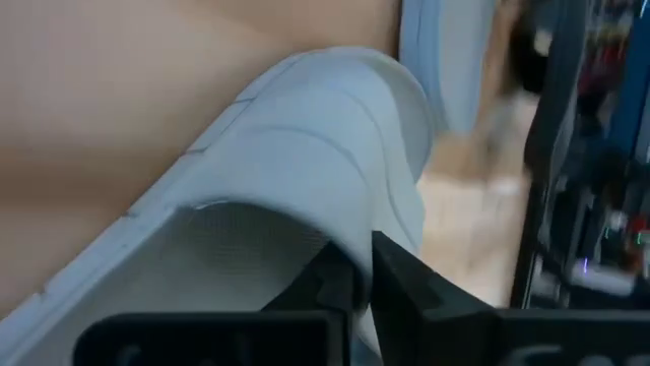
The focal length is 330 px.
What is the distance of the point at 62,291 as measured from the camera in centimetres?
9.1

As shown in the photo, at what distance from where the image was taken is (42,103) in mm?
83

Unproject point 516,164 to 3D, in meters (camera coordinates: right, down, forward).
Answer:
(0.266, -0.031, 0.460)

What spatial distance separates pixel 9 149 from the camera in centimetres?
8.0

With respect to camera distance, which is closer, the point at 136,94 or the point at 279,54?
the point at 136,94

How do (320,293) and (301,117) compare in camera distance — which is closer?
(320,293)

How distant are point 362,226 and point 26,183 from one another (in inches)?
3.46

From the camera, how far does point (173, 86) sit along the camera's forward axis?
10.6cm

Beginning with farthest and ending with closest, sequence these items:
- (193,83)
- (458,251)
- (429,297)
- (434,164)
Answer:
1. (458,251)
2. (434,164)
3. (193,83)
4. (429,297)

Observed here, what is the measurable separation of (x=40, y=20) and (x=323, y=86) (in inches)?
3.10

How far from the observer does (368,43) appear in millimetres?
174

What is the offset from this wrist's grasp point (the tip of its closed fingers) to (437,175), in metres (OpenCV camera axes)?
(0.079, -0.028, 0.159)

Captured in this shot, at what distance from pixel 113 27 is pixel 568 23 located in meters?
0.350

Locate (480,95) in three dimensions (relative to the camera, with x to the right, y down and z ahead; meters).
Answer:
(0.146, -0.087, 0.312)

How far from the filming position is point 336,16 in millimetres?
154

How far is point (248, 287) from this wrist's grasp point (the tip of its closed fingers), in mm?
51

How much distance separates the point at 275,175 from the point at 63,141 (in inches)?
2.28

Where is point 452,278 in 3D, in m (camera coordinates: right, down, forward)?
(0.130, 0.095, 0.341)

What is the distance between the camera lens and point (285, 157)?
93mm

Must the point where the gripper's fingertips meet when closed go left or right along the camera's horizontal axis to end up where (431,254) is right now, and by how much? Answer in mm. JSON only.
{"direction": "right", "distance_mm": 80}

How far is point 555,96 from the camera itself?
0.978 feet

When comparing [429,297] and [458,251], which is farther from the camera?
[458,251]

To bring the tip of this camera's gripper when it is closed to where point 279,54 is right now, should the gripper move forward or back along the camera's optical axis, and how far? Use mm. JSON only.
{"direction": "forward", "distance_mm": 24}

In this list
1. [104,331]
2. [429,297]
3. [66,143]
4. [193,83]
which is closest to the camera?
[104,331]

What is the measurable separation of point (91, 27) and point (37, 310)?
78mm

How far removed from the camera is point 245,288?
0.426ft

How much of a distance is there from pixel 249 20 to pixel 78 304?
0.108m
